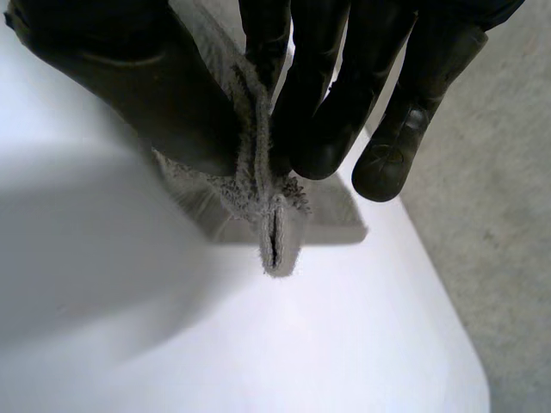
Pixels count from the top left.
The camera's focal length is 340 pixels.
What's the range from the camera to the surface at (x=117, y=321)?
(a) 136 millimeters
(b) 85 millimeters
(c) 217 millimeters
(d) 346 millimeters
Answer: a
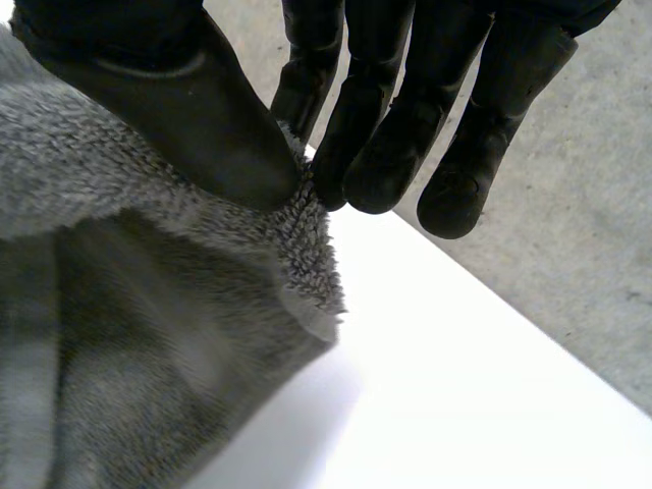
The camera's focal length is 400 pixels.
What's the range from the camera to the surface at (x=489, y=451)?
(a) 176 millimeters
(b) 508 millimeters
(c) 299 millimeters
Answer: c
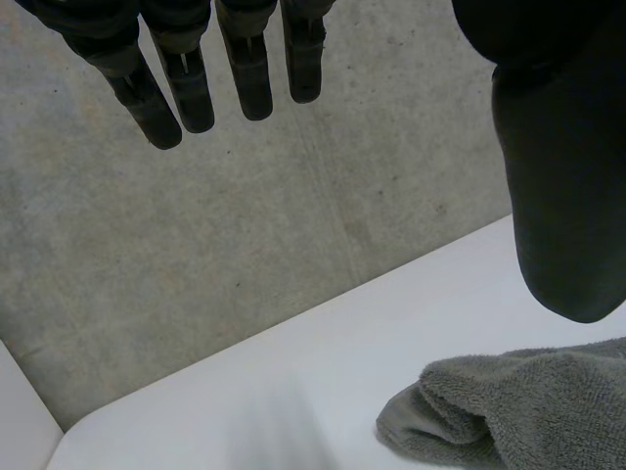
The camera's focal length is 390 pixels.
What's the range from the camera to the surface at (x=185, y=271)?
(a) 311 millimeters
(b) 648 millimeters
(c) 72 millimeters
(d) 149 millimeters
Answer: b
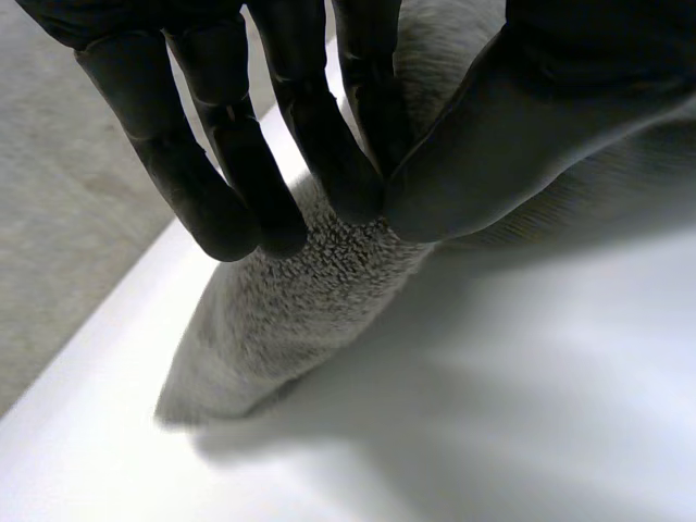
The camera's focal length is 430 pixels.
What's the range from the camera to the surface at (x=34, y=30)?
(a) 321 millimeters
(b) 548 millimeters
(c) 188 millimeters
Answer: b
